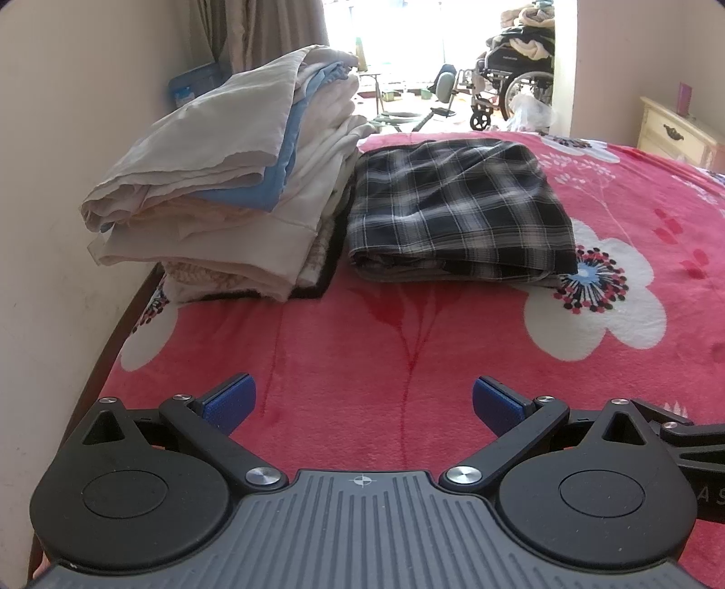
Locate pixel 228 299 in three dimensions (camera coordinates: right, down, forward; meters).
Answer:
(-0.161, 0.003, 0.375)

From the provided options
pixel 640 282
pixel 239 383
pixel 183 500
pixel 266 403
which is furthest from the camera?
pixel 640 282

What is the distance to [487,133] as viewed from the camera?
65.9cm

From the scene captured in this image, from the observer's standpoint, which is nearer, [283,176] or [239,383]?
[239,383]

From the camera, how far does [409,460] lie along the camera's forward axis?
229 mm

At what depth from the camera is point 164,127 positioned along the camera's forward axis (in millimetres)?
235

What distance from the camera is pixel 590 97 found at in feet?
3.95

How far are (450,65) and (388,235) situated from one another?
8.018 feet

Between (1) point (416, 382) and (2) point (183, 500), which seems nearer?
(2) point (183, 500)

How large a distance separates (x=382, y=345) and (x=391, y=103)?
296.2 centimetres

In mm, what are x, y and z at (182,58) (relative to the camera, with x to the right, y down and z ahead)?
(-889, -1156, 1155)

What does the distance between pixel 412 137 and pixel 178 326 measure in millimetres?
580

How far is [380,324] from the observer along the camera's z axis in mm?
328

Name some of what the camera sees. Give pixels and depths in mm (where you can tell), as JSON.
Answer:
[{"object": "wall", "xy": [68, 136]}, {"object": "folded plaid garment", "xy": [453, 209], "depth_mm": 342}, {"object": "cream nightstand", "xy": [675, 136]}, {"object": "pink flowered blanket", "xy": [408, 335], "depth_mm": 314}, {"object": "wheelchair", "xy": [517, 77], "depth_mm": 1604}]

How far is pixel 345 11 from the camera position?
86.56 inches

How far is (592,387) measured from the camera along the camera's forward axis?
0.24 metres

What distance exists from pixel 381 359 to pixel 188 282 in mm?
243

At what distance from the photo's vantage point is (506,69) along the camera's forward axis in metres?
1.61
